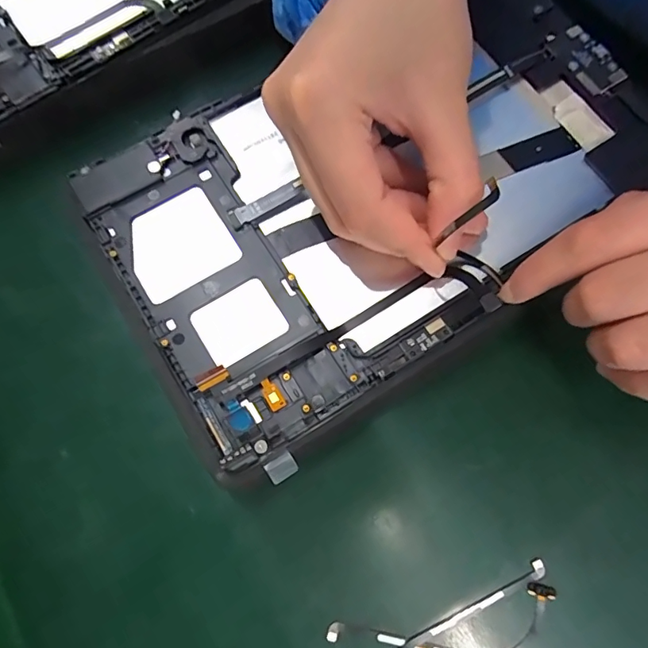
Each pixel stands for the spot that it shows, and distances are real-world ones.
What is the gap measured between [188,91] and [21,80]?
76mm

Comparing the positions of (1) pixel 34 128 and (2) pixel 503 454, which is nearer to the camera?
(2) pixel 503 454

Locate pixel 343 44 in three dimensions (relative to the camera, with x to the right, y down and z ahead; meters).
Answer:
(0.007, -0.088, 0.157)

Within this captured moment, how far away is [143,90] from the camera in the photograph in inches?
10.35

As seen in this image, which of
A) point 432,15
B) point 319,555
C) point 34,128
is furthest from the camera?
point 34,128

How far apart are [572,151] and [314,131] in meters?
0.130

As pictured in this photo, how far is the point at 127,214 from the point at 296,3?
113mm

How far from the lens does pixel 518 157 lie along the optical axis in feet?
0.710

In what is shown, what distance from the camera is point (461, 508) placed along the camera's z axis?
187 mm

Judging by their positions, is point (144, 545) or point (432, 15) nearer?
point (432, 15)

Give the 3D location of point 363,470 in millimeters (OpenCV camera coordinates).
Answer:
(17, 61, 193)

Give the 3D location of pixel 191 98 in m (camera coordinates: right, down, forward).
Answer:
(-0.071, -0.121, 0.274)

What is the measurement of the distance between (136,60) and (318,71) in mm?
142

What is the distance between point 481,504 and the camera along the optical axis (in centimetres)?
18.7

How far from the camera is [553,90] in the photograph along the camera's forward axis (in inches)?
8.89

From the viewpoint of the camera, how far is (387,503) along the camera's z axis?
190 millimetres

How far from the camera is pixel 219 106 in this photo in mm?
233

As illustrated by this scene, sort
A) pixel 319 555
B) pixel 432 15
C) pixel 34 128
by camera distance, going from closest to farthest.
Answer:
pixel 432 15
pixel 319 555
pixel 34 128

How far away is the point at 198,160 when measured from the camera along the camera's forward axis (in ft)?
0.735

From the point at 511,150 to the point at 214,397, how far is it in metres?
0.169

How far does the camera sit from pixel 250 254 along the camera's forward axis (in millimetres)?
208

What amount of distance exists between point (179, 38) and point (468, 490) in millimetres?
257

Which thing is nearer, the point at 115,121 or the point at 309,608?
the point at 309,608
